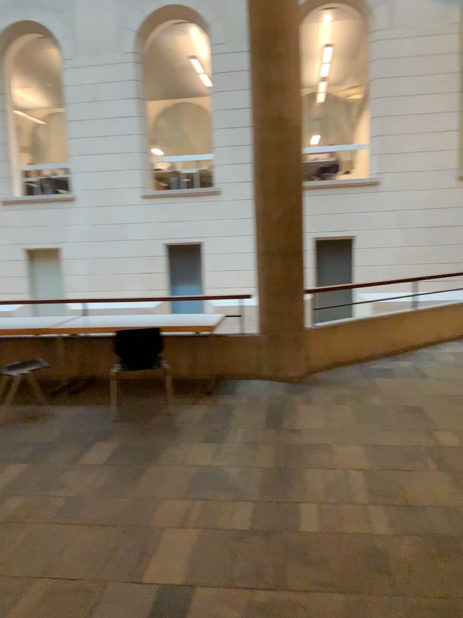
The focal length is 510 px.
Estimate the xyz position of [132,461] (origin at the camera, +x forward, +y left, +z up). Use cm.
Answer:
(364, 71, -109)

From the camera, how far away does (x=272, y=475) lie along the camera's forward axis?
3.33 metres

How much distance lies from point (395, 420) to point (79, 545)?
263 centimetres

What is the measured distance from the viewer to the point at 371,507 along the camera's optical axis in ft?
9.47

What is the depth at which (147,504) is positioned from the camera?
302cm

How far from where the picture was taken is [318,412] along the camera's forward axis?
14.6 ft

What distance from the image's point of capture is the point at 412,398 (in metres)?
4.66

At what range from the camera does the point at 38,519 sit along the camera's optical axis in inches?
115

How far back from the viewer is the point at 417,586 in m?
2.23

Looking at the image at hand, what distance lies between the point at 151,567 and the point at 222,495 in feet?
2.42

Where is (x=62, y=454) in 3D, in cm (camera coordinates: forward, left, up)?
(381, 126, -109)

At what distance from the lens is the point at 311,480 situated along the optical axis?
3.24m

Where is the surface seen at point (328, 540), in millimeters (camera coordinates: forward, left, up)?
(2586, -482, -1178)

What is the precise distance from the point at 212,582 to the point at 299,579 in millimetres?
394

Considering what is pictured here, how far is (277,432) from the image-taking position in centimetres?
407
